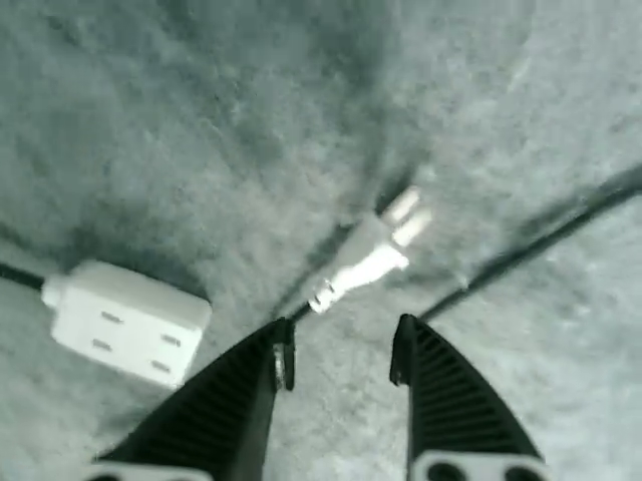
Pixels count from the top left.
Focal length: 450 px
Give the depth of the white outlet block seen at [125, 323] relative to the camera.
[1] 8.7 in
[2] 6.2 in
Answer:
[2] 6.2 in
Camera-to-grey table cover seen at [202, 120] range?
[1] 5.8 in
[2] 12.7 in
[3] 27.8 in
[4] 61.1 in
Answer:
[1] 5.8 in
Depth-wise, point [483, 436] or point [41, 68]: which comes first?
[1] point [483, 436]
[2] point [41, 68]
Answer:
[1] point [483, 436]
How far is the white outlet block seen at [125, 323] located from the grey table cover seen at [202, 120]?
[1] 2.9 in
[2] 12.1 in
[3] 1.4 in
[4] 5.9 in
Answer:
[1] 2.9 in
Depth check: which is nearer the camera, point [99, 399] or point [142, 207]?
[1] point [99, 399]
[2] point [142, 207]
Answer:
[2] point [142, 207]
